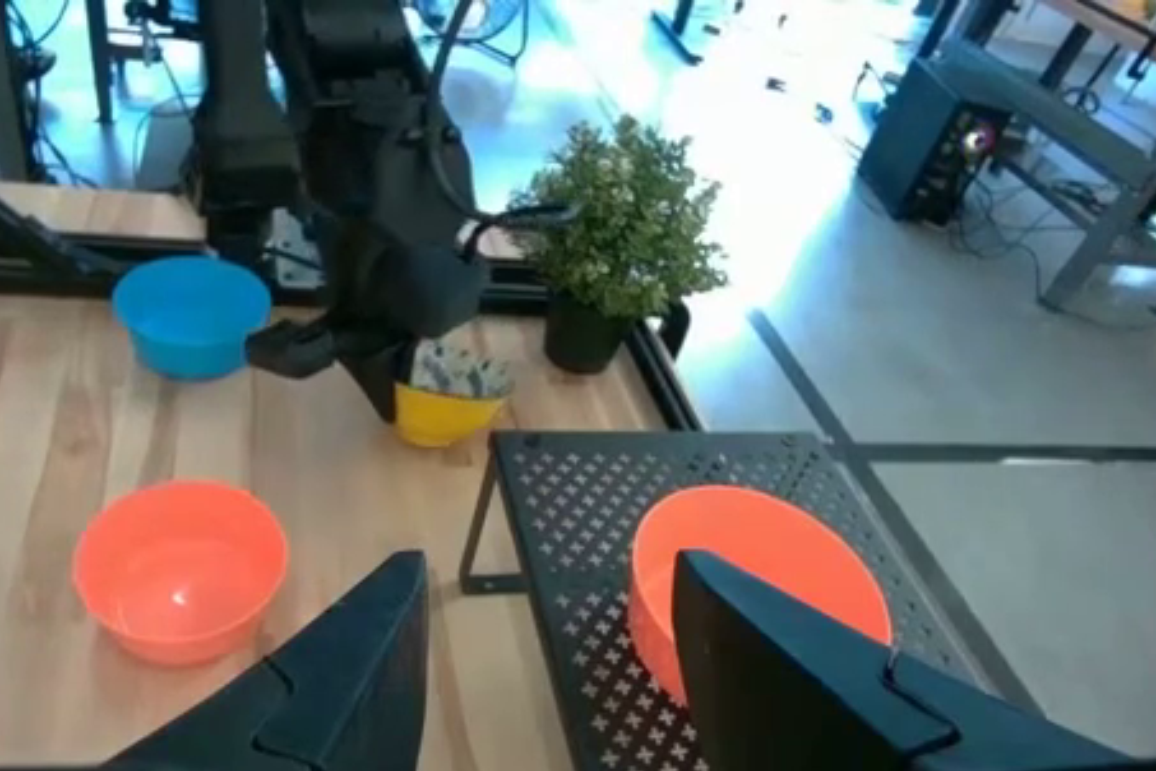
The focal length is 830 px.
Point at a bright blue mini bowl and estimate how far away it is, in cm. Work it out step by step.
Pixel: (192, 302)
Endpoints: (118, 317), (266, 317)
Size in the image = 266 − 118 = 148 px
True size ≈ 11.3 cm
Distance from the camera = focal length × true size / size in the image = 830 × 11.3 / 148 = 63.4 cm
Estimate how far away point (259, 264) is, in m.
0.73
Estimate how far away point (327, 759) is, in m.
0.06
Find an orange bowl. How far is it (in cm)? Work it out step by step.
Pixel: (179, 550)
Endpoints: (93, 524), (265, 609)
Size in the image = √((265 − 93)² + (609 − 524)²) = 192 px
True size ≈ 11.2 cm
Distance from the camera = focal length × true size / size in the image = 830 × 11.2 / 192 = 48.4 cm
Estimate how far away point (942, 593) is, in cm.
194.7
